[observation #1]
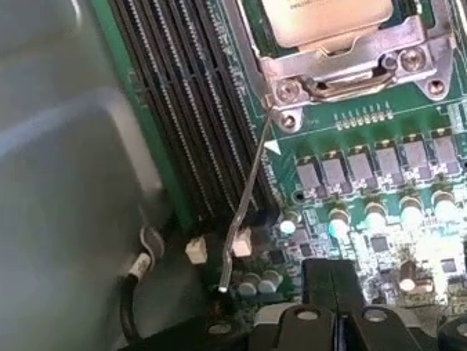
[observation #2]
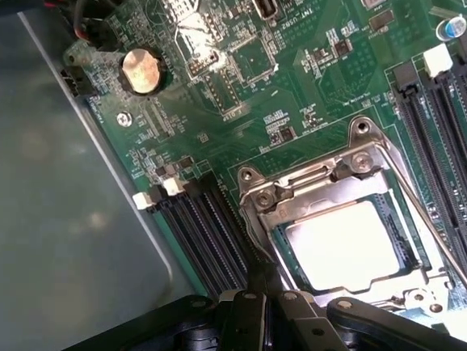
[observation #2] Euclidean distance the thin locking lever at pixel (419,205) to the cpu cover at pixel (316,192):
0.04 m
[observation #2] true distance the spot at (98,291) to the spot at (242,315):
0.08 m
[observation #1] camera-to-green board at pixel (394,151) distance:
0.19 m
